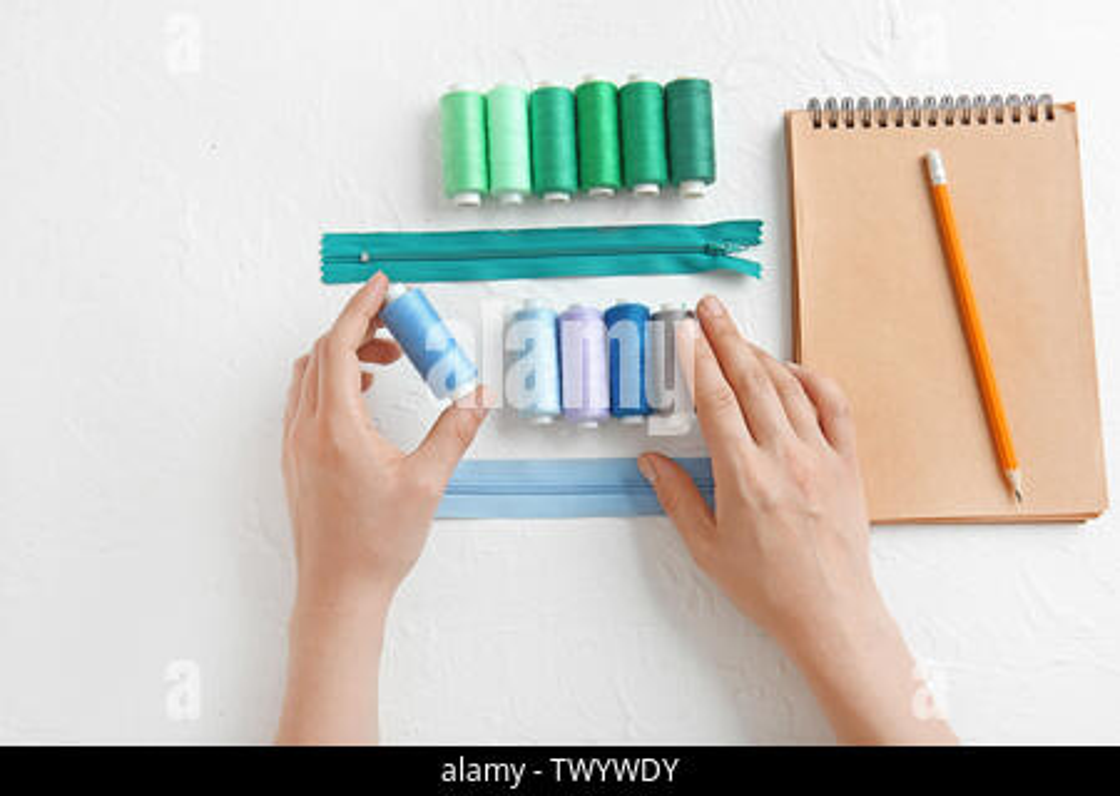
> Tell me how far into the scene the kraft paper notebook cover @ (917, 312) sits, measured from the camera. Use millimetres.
It's 628 mm away.
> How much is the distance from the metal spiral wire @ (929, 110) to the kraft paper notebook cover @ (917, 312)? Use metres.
~0.103 m
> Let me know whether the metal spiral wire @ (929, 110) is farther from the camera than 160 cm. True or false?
False
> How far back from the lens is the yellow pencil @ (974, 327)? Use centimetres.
The camera is 62.2 cm from the yellow pencil @ (974, 327).
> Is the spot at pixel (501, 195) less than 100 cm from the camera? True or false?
True
